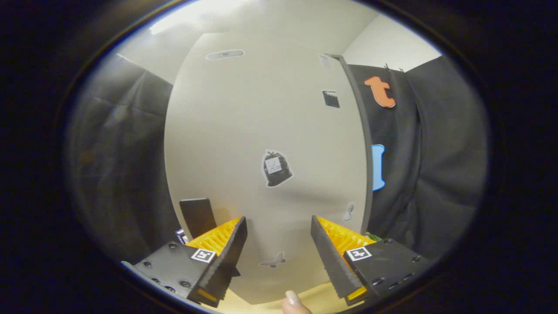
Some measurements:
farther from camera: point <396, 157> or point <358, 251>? Point <396, 157>
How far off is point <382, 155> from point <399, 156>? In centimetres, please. 10.8 centimeters
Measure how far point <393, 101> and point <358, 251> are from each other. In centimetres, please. 87.6 centimeters
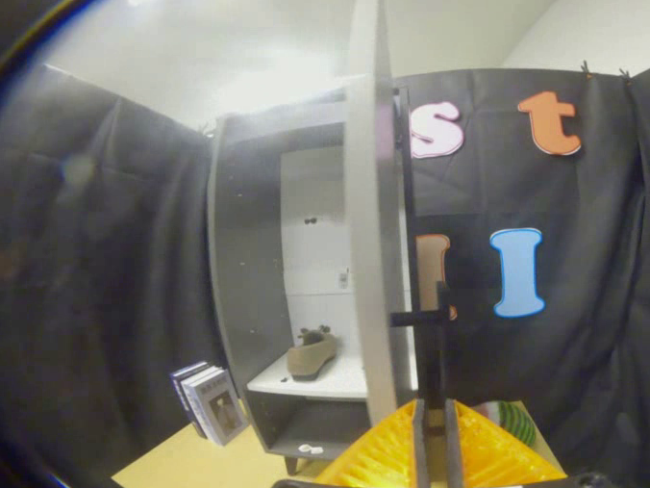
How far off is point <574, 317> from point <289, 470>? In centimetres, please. 88.9 centimeters
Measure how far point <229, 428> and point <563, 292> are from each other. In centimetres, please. 108.2 centimeters
